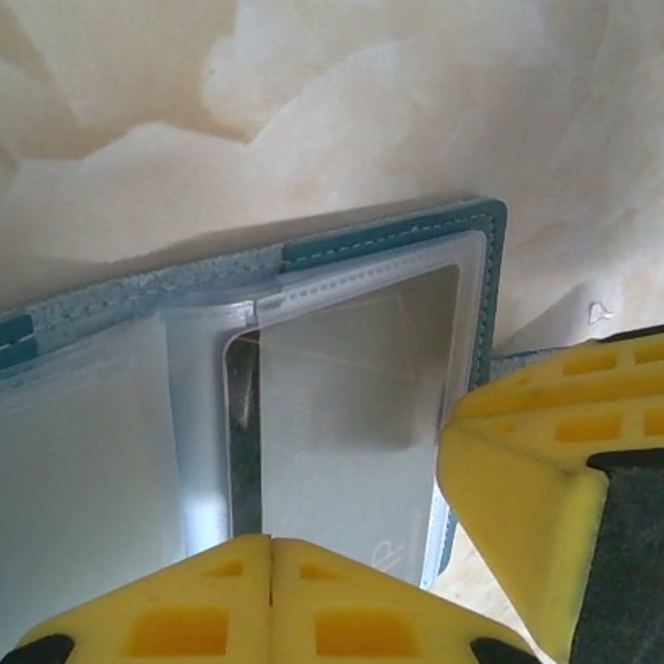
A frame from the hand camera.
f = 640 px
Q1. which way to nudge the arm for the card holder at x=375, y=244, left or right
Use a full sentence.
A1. Relative to the gripper, the card holder at x=375, y=244 is on the right.

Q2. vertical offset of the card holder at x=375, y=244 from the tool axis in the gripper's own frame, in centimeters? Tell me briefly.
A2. Go 3.6 cm up.

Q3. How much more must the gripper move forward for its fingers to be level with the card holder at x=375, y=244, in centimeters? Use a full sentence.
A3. Along the gripper's pointing direction, the card holder at x=375, y=244 lies ahead of the fingertips by 4.2 cm.

